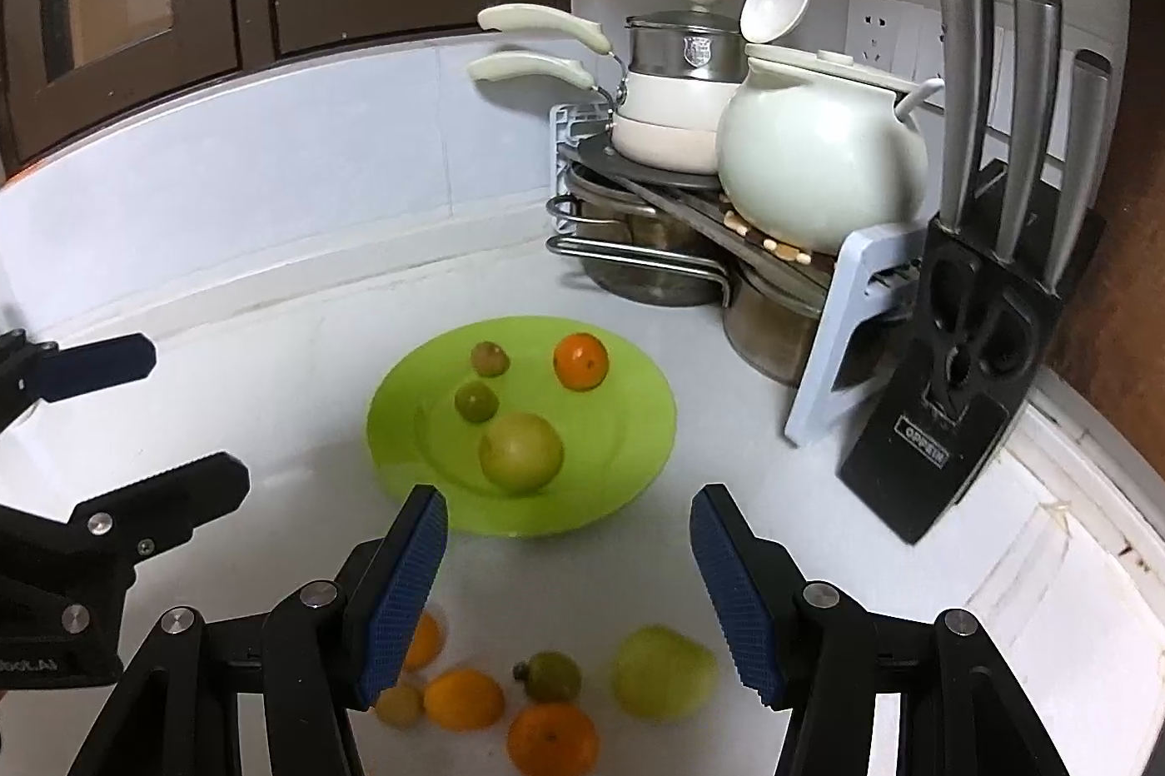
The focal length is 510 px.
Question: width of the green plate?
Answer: Width-wise, the green plate comes in at 21.5 cm.

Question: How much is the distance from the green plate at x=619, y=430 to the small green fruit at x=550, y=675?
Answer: The actual distance between the green plate at x=619, y=430 and the small green fruit at x=550, y=675 is close to 18.3 cm.

